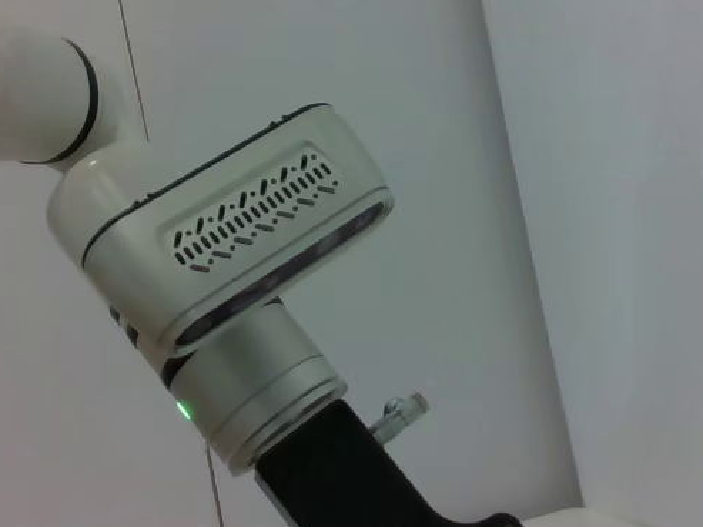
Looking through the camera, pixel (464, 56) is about 87.0cm away.
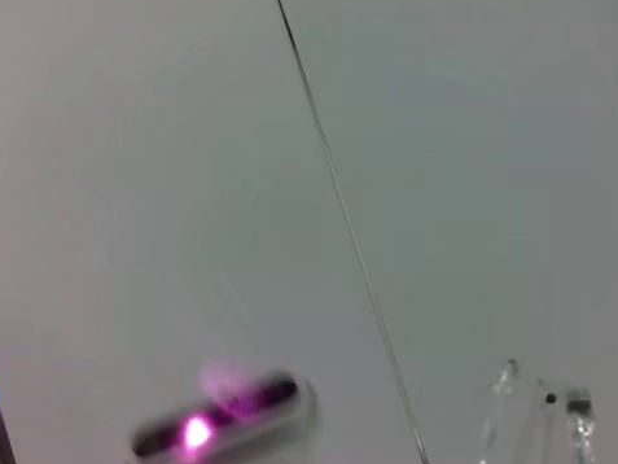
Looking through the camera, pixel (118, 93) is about 75.7cm away.
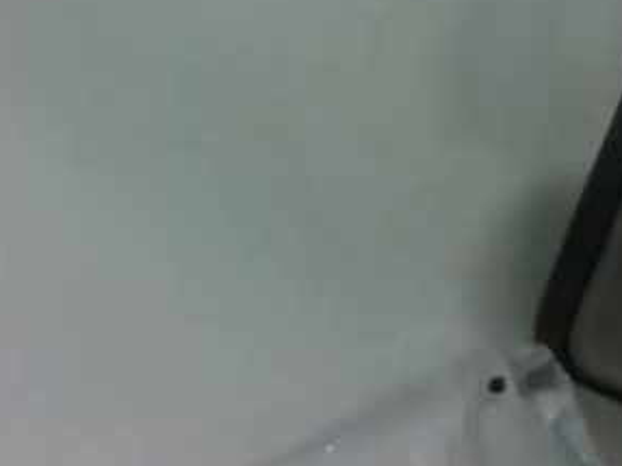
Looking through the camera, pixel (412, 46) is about 21.3cm away.
